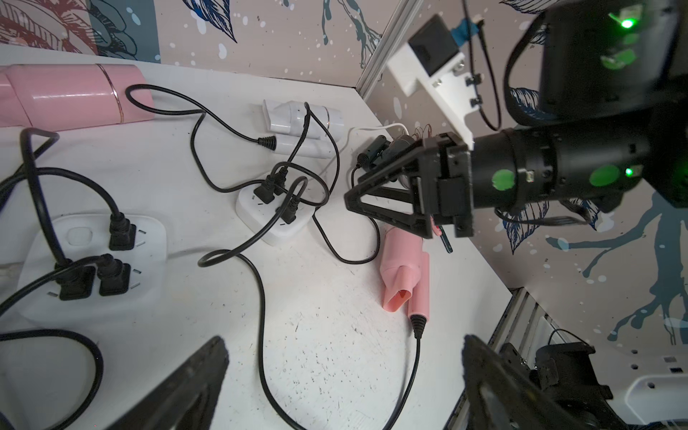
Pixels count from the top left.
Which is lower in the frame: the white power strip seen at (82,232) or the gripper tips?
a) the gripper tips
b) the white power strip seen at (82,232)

a

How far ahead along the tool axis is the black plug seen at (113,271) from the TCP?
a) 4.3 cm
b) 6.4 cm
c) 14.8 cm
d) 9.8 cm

d

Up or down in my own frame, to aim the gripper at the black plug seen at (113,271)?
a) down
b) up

a

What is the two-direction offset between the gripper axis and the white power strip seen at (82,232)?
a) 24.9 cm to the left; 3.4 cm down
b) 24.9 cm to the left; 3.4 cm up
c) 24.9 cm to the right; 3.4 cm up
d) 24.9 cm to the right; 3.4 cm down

a

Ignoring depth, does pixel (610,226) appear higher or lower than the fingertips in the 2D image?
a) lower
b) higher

b

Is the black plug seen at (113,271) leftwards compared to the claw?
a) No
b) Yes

b

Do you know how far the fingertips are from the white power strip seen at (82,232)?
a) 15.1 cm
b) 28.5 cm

b

